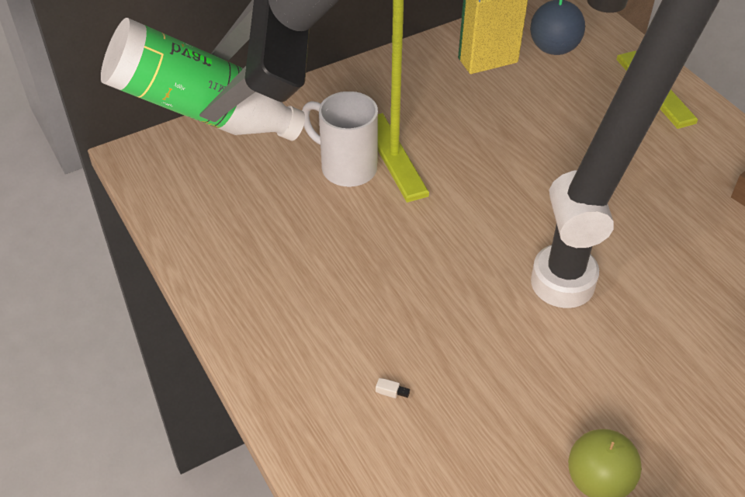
### what is the distance from camera to the plug @ (391, 388) minus the distance to the bottle @ (188, 81)
17.9 cm

### Does the ball @ (557, 27) lie beyond 60 cm of the camera? True or false?
True

### How much distance separates the camera from the mug @ (346, 145)?
114.6 cm

### Kindly provide the distance between the bottle @ (188, 81) and the spot at pixel (575, 430).
51.5 cm

### Determine the distance from the ball @ (557, 27) to the spot at pixel (355, 144).
27.9 cm

### which one is more distant the spot at pixel (355, 144) or the spot at pixel (605, 205)
The spot at pixel (355, 144)

### The spot at pixel (575, 430) or the spot at pixel (610, 205): which one is nearer the camera?
The spot at pixel (575, 430)

